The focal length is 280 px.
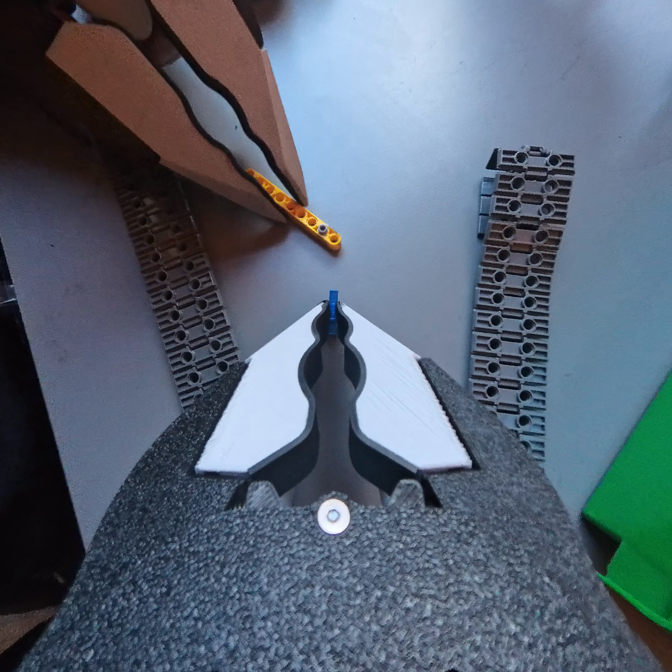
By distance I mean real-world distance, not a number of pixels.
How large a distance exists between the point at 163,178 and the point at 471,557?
0.218 meters

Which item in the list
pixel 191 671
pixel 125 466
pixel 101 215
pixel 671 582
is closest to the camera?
pixel 191 671

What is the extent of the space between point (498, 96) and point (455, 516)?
9.06 inches

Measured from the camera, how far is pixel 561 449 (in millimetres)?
143

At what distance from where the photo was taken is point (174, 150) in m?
0.123

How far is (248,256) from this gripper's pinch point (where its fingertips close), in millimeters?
61

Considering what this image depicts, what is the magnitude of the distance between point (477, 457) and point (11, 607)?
0.389 meters

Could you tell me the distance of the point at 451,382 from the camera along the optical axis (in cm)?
8.9

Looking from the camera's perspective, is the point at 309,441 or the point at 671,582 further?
the point at 671,582

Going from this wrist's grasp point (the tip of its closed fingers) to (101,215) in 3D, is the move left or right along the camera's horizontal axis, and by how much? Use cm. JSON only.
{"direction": "left", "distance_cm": 14.3}

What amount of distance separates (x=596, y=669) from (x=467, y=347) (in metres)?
0.128

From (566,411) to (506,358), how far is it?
0.042 meters

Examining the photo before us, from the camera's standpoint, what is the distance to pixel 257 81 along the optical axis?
0.119 m

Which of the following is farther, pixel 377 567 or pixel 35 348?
pixel 35 348

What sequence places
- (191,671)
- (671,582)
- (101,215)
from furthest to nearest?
(101,215)
(671,582)
(191,671)

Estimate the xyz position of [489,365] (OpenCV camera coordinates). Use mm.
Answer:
(80, 16, 147)

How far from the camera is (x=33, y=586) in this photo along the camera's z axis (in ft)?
0.758

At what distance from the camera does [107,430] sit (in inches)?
6.06

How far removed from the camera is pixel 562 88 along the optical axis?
17.1cm

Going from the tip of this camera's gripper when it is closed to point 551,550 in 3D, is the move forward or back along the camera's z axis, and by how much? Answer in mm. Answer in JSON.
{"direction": "back", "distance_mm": 102}

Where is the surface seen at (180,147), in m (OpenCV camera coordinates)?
(-0.068, -0.082, 0.123)

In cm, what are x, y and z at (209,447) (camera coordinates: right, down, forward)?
(-3.0, 2.7, 6.8)

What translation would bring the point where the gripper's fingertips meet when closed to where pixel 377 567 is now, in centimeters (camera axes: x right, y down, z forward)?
(0.7, 5.1, -10.8)

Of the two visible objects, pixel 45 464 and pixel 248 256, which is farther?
pixel 45 464

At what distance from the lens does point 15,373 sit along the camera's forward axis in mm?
171

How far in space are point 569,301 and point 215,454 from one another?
18.5 centimetres

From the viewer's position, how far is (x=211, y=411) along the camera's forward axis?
0.077 meters
